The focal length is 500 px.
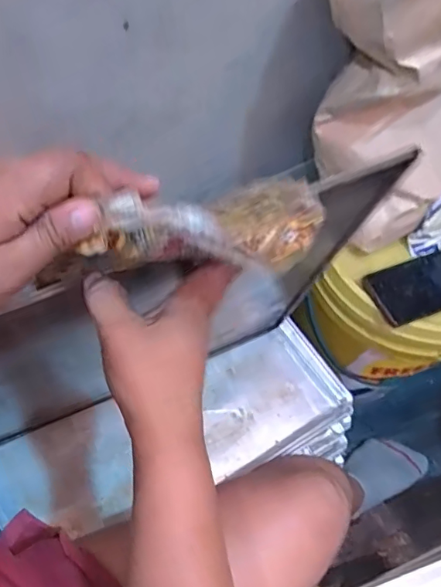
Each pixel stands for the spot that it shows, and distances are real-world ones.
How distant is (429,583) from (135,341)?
0.339 meters

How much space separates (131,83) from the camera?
0.527 metres

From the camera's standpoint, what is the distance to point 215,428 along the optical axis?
0.643 metres

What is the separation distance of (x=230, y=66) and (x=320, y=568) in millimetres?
487

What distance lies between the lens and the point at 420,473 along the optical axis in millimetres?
856

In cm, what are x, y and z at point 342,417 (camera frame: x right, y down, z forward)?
(16.3, 18.8, 72.1)

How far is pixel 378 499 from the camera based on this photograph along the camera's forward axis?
2.618 feet

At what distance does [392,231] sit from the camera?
2.252 ft

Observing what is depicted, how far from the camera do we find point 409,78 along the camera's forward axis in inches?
21.08

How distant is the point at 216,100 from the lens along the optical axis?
60.8 centimetres

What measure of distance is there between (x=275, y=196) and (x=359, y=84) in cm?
29.7

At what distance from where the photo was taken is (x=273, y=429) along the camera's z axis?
655mm

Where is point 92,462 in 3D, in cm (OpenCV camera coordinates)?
(-16.4, 22.0, 58.5)

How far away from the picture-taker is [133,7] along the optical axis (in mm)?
471

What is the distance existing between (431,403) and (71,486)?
2.243 feet

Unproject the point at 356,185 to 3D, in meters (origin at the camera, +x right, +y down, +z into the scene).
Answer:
(0.104, -0.074, 0.487)
